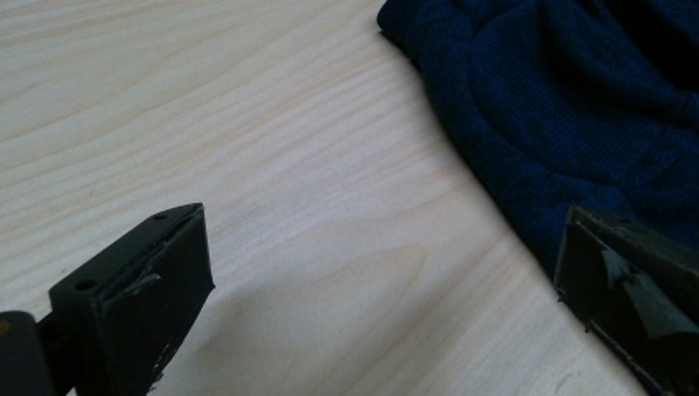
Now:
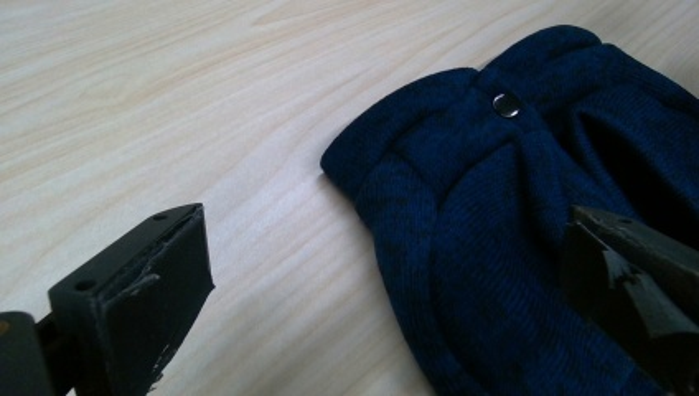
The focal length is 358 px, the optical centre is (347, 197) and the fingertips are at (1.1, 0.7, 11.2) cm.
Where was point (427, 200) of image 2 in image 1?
[466, 20]
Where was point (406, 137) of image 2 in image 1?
out of view
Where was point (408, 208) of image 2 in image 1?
[450, 23]
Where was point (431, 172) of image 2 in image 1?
[468, 5]
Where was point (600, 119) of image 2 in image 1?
out of view
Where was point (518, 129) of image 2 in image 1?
out of view
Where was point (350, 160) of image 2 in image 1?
[402, 7]
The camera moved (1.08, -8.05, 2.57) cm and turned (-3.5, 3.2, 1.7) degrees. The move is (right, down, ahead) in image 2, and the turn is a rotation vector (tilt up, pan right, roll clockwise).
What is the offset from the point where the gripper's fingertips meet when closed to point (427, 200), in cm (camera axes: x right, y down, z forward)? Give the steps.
Match in image 1: (466, 20)
Lens distortion: small
Corrected for the turn = (466, 20) rotated by (3.5, -3.2, -1.7) degrees = (442, -8)
Disparity in y = -8 - 200 = -208 px
Pixels from centre = -8 - 197 = -205 px
Depth = (focal length * move down - pixels from centre * move ahead) / disparity = (358 * (-8.05) - (-205) * 2.57) / (-208) = (-2881.9 - (-526.85)) / (-208) = -2355.05 / (-208) = 11.3 cm
Right of the camera = (x - centre x) * depth / focal length = (427 - 347) * 11.3 / 358 = 2.5 cm
Down from the camera = (y - centre y) * depth / focal length = (200 - 197) * 11.3 / 358 = 0.1 cm
From the fingertips = (right, down, depth) - fingertips = (2.5, 0.1, 11.3) - (1.1, 0.7, 11.2) = (1.4, -0.6, 0.1) cm
Between the fingers? yes
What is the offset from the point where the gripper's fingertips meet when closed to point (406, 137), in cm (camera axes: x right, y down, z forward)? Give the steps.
Match in image 1: out of view, so can't triangulate
Depth by eye: about 12.3 cm
Right of the camera = (x - centre x) * depth / focal length = (406 - 347) * 12.3 / 358 = 2.0 cm
Down from the camera = (y - centre y) * depth / focal length = (137 - 197) * 12.3 / 358 = -2.1 cm
From the fingertips = (right, down, depth) - fingertips = (2.0, -2.1, 12.3) - (1.1, 0.7, 11.2) = (0.9, -2.8, 1.1) cm
Between the fingers? no
